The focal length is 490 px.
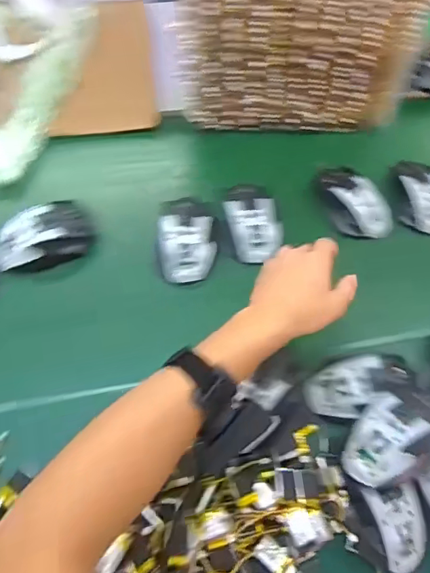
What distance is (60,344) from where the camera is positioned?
2.261 feet

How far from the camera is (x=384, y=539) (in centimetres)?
43.0

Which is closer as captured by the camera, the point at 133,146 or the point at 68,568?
the point at 68,568

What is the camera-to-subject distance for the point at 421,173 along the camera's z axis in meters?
0.651

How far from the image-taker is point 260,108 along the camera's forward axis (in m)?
0.677

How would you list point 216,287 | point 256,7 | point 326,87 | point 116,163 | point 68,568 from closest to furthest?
point 68,568, point 256,7, point 326,87, point 116,163, point 216,287

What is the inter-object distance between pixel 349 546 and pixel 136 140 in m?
0.584

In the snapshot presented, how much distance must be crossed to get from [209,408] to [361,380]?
191 millimetres

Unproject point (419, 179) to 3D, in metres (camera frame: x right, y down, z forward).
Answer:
(0.282, -0.148, 0.649)

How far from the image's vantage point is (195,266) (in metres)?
0.590

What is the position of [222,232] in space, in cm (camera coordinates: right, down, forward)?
(1.0, -6.9, 61.5)

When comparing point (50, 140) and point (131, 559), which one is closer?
point (131, 559)

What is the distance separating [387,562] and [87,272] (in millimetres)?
507

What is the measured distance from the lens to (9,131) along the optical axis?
0.670 metres

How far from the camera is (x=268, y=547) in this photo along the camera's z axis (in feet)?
1.453

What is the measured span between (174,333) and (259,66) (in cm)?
41.4

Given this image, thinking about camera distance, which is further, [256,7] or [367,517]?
[256,7]

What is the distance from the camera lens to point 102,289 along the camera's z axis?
0.730 m

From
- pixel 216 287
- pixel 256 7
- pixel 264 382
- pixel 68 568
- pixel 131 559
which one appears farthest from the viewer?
pixel 216 287

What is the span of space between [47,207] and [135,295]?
8.09 inches

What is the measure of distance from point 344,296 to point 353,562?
9.52 inches

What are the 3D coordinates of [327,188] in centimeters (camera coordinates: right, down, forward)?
(14.9, -13.0, 63.2)

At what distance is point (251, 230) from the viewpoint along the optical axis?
59.8cm
